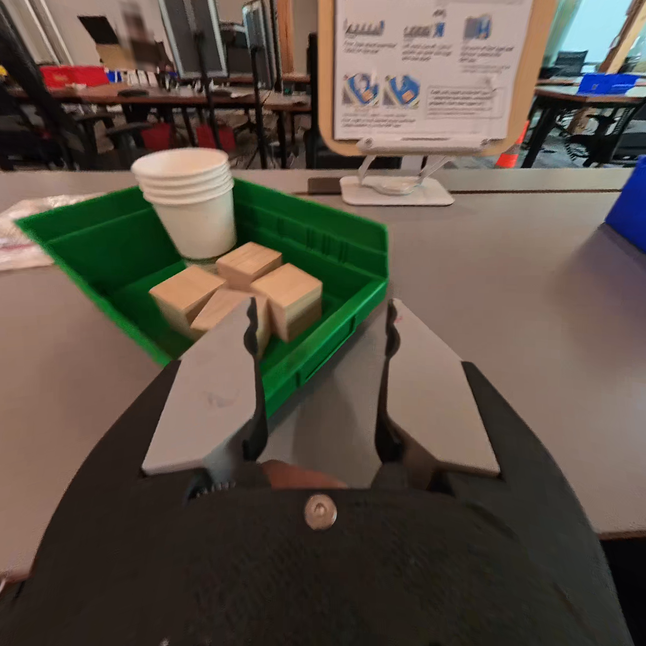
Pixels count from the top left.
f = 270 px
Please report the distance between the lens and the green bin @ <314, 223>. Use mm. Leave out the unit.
299
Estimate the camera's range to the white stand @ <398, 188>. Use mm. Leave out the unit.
572
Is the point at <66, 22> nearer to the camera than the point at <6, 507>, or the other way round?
point at <6, 507>
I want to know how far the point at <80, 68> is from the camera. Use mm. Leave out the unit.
1962
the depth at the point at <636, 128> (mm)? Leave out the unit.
2103
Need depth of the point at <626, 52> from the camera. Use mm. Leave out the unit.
3923
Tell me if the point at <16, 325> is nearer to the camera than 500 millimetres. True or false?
true
